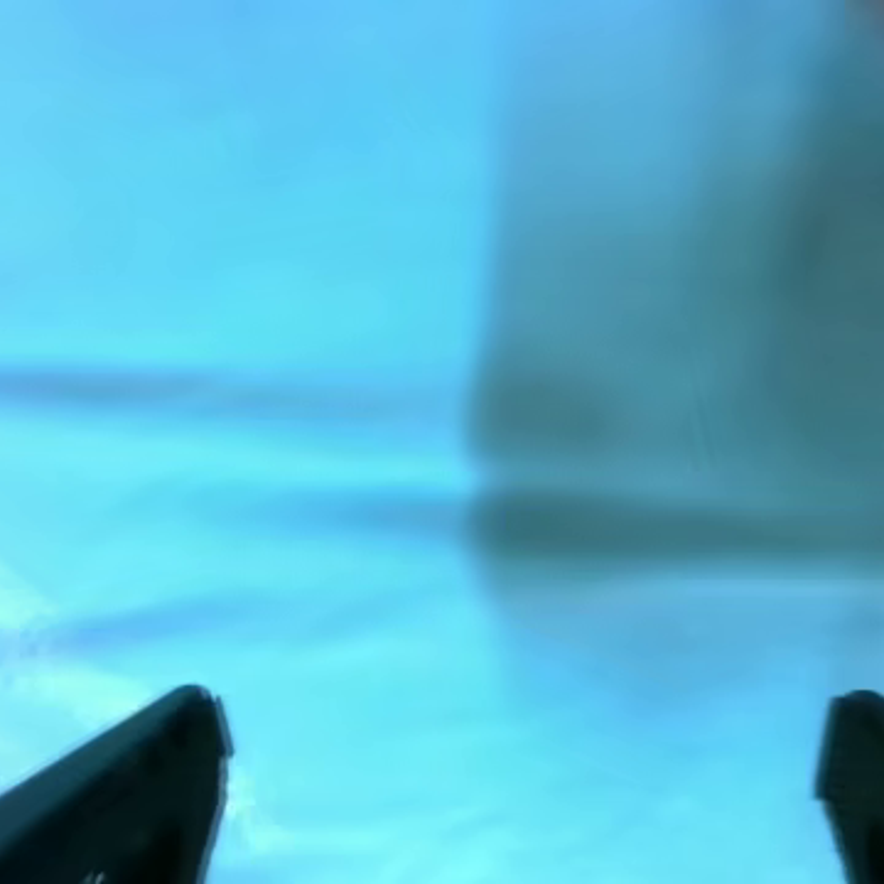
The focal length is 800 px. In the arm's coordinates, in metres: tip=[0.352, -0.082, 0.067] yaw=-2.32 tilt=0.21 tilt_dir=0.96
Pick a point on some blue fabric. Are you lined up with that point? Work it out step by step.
Blue fabric: pixel (511, 379)
Where the gripper would land: (604, 447)
Offset right in the picture ≈ -0.019 m
Offset up in the picture ≈ 0.013 m
Picture right, in the arm's axes = (cos(yaw), sin(yaw)) = (cos(-2.32), sin(-2.32)) = (-0.681, -0.732)
Picture up, in the arm's axes = (-sin(yaw), cos(yaw)) = (0.732, -0.681)
Move = offset right * picture right + offset up * picture up = -0.019 * (-0.681, -0.732) + 0.013 * (0.732, -0.681) = (0.022, 0.005) m
Goal = tip + move = (0.352, -0.082) + (0.022, 0.005) = (0.374, -0.077) m
Length of the move = sqrt(0.022^2 + 0.005^2) = 0.023 m
Lined up (within 0.02 m)? 0.023 >= 0.02, so no
